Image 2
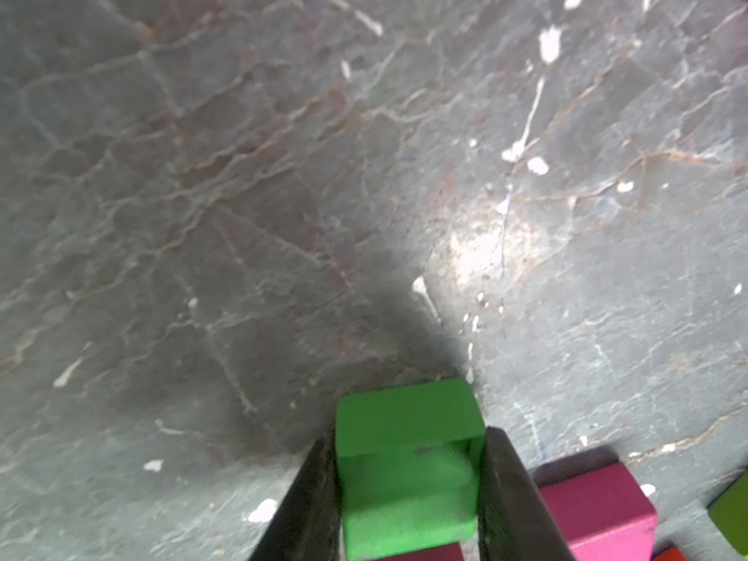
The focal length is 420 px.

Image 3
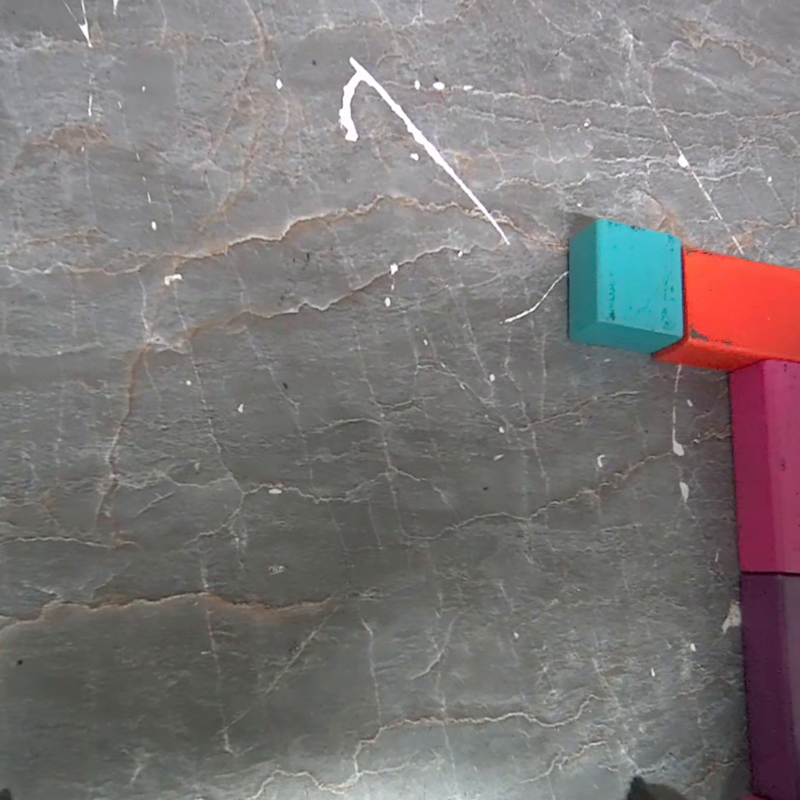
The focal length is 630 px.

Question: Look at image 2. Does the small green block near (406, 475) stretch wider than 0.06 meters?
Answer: No.

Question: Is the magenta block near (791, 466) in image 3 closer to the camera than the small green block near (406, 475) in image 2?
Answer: No.

